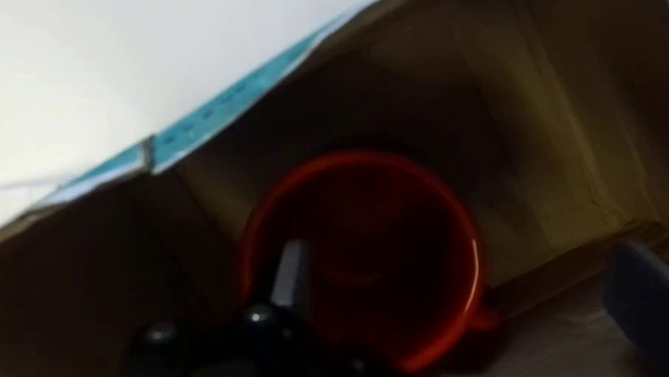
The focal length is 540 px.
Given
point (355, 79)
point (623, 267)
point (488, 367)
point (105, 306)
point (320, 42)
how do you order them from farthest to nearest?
point (355, 79)
point (488, 367)
point (105, 306)
point (623, 267)
point (320, 42)

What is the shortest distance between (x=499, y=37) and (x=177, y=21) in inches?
6.34

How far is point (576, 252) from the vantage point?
0.28 meters

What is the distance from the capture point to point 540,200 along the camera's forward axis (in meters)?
0.28

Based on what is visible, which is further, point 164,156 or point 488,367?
point 488,367

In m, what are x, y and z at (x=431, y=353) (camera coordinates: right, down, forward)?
(0.038, 0.064, 0.207)

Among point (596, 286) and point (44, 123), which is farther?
point (44, 123)

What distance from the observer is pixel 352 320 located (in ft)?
0.86

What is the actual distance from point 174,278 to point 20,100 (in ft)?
0.40

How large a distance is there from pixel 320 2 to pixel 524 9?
0.10 metres

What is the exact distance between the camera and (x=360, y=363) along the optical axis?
9.2 cm

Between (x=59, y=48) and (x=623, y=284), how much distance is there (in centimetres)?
27.5

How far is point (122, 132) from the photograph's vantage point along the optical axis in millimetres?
289

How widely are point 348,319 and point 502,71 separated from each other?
14.6cm

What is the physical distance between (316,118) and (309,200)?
4.3 centimetres

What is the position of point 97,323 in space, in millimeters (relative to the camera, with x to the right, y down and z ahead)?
(-80, 46, 186)

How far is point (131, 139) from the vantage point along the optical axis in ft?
0.95

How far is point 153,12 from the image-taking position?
275mm

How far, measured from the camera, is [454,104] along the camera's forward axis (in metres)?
0.28

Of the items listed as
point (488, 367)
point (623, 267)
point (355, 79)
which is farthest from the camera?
point (355, 79)

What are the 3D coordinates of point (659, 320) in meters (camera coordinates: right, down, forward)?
(0.081, 0.033, 0.131)

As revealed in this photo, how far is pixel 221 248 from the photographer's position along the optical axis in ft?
0.99

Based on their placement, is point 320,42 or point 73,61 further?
point 73,61
